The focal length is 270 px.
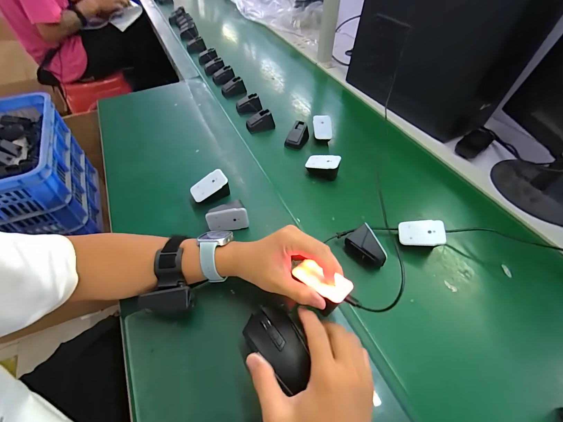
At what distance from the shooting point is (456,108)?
0.701 meters

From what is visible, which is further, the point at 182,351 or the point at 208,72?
the point at 208,72

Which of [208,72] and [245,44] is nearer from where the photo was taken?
[208,72]

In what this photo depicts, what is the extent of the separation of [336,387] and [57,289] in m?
0.338

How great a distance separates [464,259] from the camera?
0.450 meters

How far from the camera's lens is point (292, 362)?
1.046 ft

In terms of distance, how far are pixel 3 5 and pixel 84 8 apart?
0.929 ft

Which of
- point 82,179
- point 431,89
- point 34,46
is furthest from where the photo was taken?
point 34,46

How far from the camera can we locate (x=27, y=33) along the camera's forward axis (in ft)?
3.677

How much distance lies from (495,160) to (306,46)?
2.557ft

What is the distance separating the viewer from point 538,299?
1.409 feet

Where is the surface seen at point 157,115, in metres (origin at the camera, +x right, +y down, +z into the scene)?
(-0.331, -0.255, 0.716)

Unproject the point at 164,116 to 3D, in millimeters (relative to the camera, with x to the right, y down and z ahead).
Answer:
(-313, -252, 713)

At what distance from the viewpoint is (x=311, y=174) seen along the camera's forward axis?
55.7cm

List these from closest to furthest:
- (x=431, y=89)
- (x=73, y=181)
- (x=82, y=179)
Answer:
(x=431, y=89), (x=73, y=181), (x=82, y=179)

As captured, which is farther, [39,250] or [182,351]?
[182,351]

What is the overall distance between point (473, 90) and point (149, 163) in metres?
0.794

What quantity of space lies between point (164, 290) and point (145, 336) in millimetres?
81

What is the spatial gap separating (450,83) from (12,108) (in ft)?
4.092

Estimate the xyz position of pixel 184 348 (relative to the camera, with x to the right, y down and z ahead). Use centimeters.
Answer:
(-13.6, 19.2, 37.5)

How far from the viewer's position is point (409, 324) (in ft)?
1.261

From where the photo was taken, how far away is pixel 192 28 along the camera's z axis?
3.450 ft

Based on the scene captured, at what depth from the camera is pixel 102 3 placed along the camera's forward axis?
116.8 cm
